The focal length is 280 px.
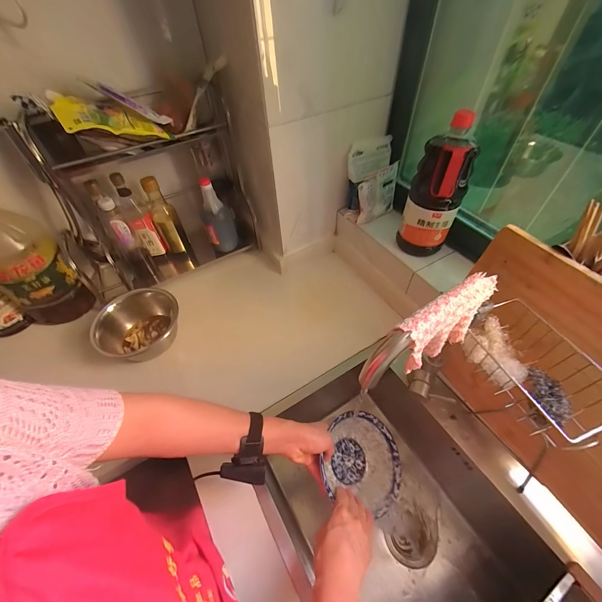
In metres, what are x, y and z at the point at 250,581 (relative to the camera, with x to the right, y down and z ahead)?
(-0.076, 0.422, 0.429)

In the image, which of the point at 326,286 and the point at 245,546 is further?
the point at 326,286

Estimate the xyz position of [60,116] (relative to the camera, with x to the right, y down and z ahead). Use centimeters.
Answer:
(-43.4, -33.2, 51.6)

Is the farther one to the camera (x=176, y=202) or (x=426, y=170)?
(x=176, y=202)

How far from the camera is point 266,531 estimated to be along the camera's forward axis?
464mm

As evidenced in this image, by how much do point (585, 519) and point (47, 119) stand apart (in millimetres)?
1170

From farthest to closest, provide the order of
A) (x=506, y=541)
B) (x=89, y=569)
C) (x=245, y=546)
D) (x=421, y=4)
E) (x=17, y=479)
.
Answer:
(x=506, y=541) > (x=421, y=4) > (x=245, y=546) > (x=17, y=479) > (x=89, y=569)

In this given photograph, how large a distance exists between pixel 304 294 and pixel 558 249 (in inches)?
24.10

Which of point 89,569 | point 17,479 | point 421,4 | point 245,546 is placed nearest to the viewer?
point 89,569

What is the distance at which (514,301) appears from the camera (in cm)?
41.8

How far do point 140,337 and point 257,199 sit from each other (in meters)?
0.480

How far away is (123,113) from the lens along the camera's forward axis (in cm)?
58.1

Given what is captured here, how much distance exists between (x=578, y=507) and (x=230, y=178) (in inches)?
40.59

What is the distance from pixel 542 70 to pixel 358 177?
117.9 cm

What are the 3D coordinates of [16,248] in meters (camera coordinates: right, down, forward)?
(-0.604, -0.111, 0.610)

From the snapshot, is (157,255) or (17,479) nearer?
(17,479)

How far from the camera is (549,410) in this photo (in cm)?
33.5

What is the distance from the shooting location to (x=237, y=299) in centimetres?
87.8

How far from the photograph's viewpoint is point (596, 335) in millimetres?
367

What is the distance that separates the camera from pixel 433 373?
58.2 cm

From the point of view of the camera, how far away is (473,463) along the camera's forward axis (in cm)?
54.7

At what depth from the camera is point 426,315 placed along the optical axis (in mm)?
313
